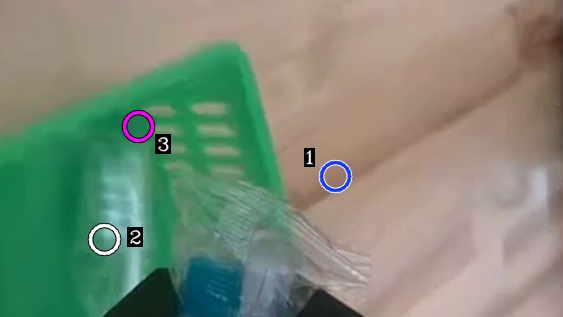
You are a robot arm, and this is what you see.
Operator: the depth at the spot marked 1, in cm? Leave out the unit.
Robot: 27
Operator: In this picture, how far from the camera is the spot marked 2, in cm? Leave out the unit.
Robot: 17
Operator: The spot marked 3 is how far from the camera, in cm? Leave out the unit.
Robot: 19
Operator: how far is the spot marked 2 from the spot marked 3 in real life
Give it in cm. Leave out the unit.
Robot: 4
